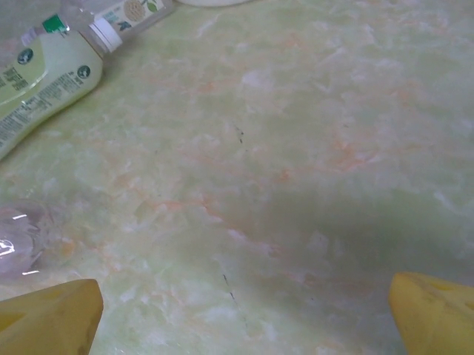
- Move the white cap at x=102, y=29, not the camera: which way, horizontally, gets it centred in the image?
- right
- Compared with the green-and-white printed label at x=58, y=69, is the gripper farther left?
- no
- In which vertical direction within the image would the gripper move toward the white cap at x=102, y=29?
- up
